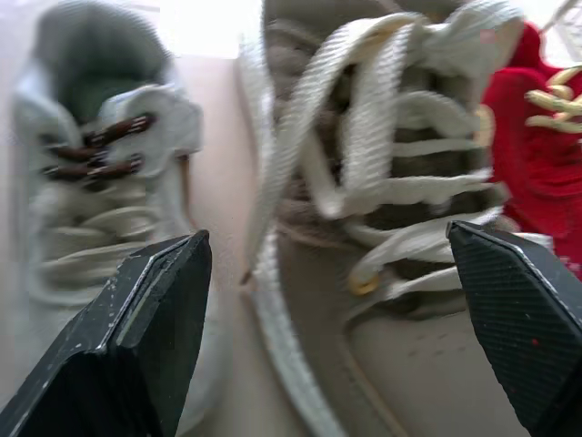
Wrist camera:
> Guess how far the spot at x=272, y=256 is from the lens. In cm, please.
14.8 centimetres
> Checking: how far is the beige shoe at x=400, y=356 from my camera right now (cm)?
14.2 centimetres
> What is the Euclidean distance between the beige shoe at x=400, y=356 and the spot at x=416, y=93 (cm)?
10.0 centimetres
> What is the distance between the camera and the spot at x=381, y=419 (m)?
0.135 metres
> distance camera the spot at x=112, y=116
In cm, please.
11.6 centimetres
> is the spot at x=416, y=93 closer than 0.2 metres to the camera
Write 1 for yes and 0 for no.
1
